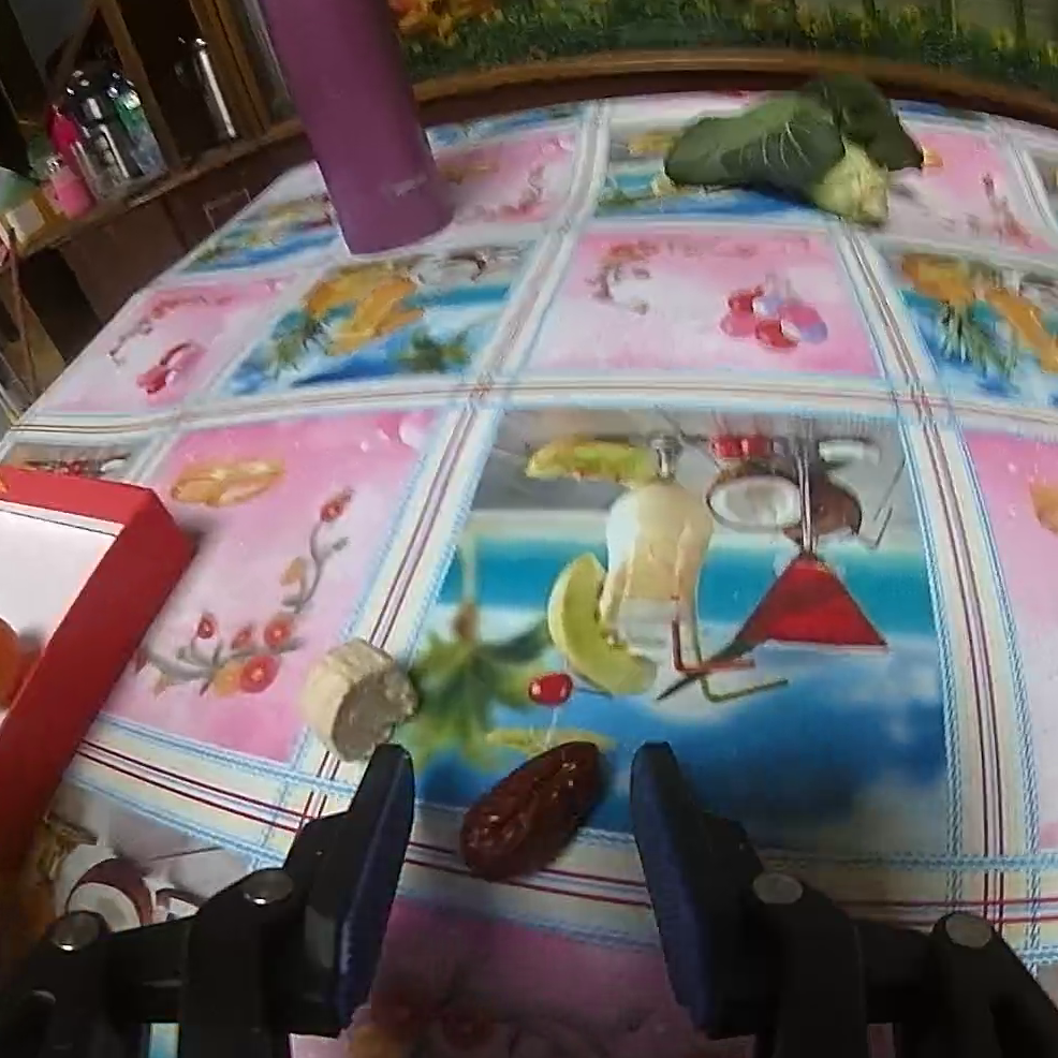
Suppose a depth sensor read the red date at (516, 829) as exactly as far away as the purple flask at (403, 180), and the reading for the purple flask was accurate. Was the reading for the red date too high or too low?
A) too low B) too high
B)
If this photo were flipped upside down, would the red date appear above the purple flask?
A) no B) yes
B)
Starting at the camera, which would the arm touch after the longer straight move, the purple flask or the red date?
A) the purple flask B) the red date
A)
